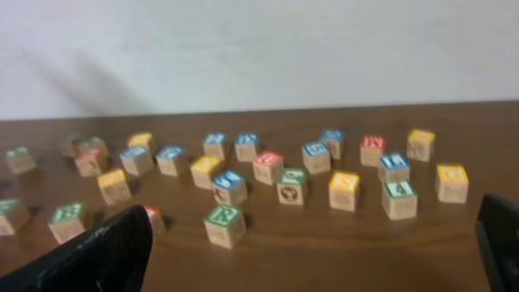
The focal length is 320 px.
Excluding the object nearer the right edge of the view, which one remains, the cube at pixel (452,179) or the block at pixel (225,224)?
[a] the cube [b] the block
b
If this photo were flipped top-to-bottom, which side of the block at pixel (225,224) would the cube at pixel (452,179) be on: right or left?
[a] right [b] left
a
